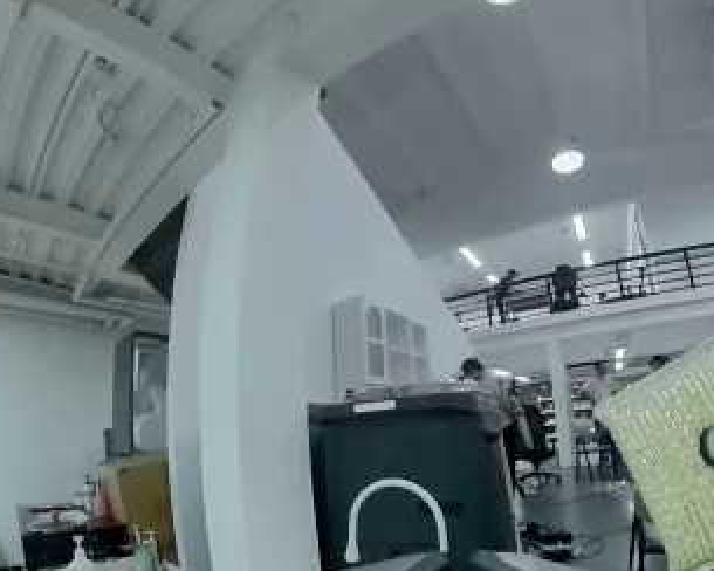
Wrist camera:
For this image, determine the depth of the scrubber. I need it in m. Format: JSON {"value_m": 0.13}
